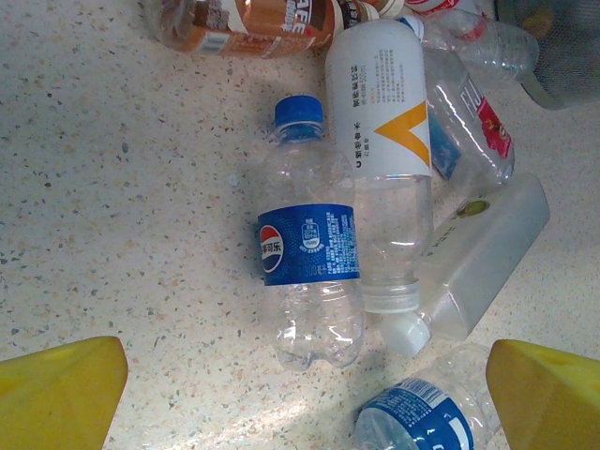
If you cropped rows off the top of the photo one at a time, which of the blue-capped bottle located at (313, 307) or the white-labelled bottle located at (376, 77) would disappear first? the white-labelled bottle
Which side of the blue-capped bottle located at (313, 307) is the midpoint between the white cap located at (405, 332) and the blue-capped bottle located at (313, 307), left or right? right
If the white cap located at (405, 332) tows the blue-capped bottle located at (313, 307) behind it, which way is the pair heading in the image, right or left? right
